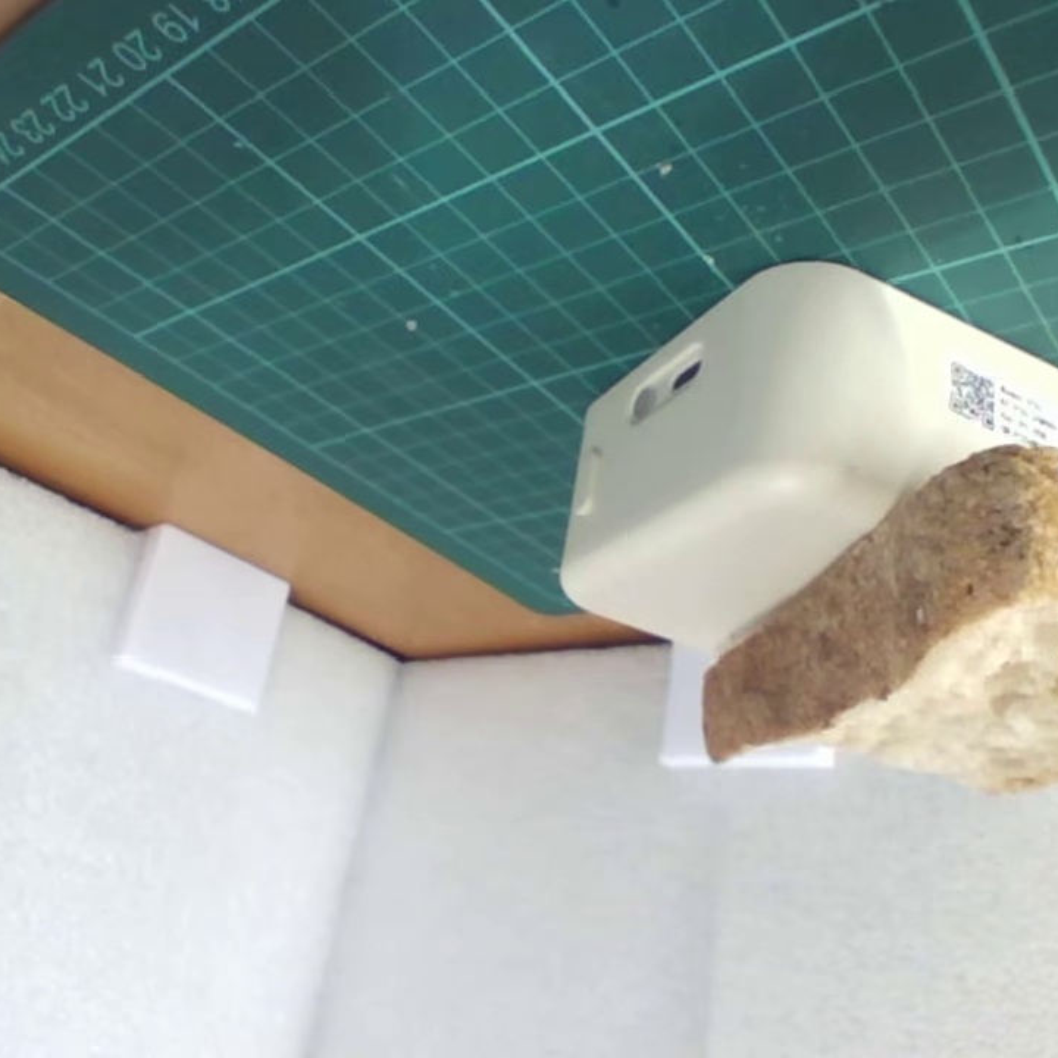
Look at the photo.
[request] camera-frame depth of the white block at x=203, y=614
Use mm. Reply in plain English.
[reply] Looking through the camera, the white block at x=203, y=614 is about 514 millimetres away.
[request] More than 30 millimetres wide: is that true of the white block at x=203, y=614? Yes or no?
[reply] Yes.
